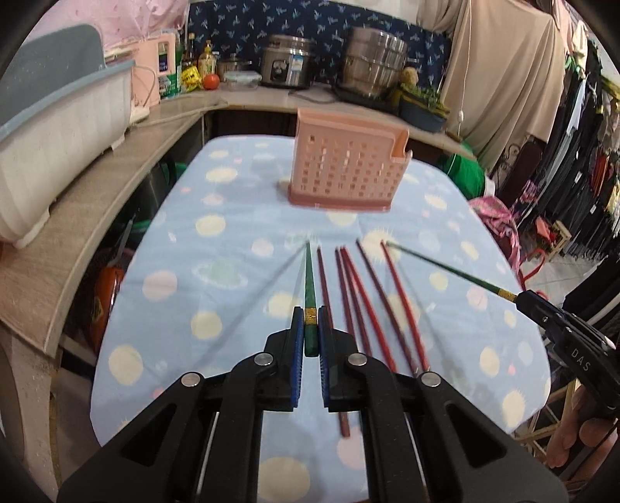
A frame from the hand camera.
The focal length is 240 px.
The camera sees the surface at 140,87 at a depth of 0.437 m.
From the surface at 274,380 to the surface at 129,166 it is 0.413 m.
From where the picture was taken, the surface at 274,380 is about 0.068 m away.
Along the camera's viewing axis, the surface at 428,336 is 0.260 m out.
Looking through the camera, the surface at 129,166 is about 0.295 m away.
